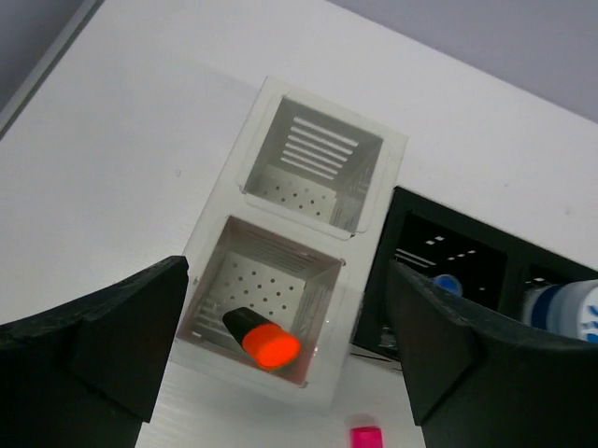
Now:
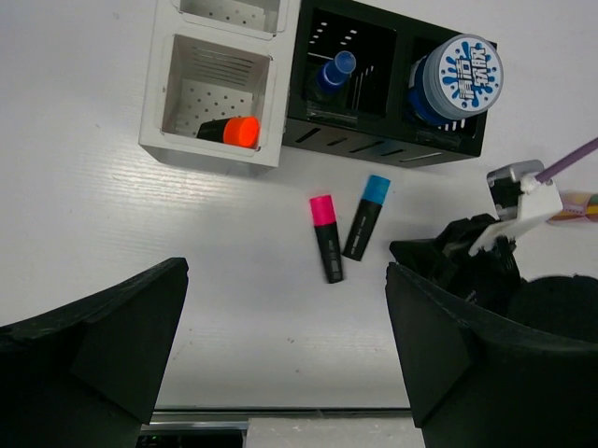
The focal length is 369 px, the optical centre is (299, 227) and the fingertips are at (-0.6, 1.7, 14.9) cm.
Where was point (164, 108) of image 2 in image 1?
[192, 300]
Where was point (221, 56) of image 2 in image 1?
[280, 243]
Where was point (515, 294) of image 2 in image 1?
out of view
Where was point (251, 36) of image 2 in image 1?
[323, 232]
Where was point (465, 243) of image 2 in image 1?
out of view
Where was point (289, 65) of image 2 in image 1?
[365, 276]
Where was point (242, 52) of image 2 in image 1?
[307, 249]
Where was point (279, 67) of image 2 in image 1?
[352, 275]
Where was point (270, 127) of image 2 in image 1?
[327, 354]
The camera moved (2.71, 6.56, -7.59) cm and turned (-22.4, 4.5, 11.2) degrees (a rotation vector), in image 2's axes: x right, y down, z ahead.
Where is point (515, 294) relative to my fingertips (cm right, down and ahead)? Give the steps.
In image 1: out of view, so can't triangulate
Depth by eye ≈ 23.3 cm
Right of the camera ≈ 13.8 cm
Down from the camera ≈ 4.3 cm
Offset = (right, down, depth) - fingertips = (13.8, 4.3, 23.3) - (-0.6, 1.7, 14.9) = (14.4, 2.6, 8.4) cm
Is that point where the fingertips would close? no
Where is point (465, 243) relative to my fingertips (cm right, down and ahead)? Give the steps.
In image 1: out of view, so can't triangulate
Depth by eye ≈ 31.1 cm
Right of the camera ≈ 14.2 cm
Down from the camera ≈ 1.3 cm
Offset = (right, down, depth) - fingertips = (14.2, 1.3, 31.1) - (-0.6, 1.7, 14.9) = (14.8, -0.4, 16.2) cm
Is that point where the fingertips would close? no
